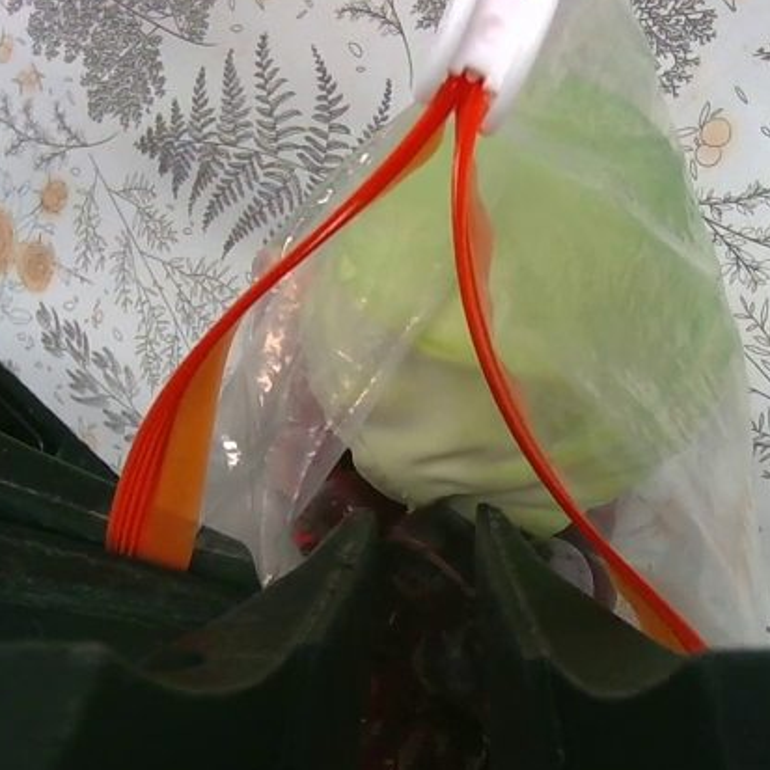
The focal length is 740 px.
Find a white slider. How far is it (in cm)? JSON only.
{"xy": [495, 25], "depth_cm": 9.4}
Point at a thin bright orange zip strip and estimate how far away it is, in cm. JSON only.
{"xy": [159, 495], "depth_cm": 9.6}
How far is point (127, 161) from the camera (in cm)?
36.7
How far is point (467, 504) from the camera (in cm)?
14.3
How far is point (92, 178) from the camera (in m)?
0.379
